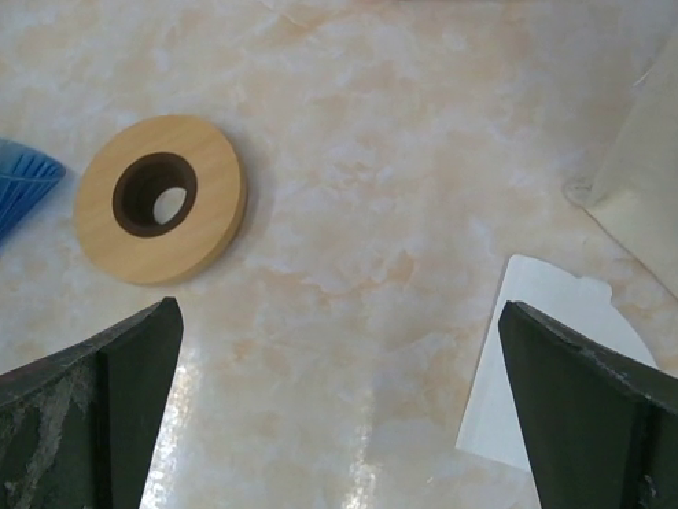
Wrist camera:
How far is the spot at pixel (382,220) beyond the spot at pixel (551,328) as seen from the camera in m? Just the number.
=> 0.226
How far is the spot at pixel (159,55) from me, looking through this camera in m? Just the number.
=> 0.424
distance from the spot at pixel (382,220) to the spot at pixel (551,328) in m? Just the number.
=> 0.230
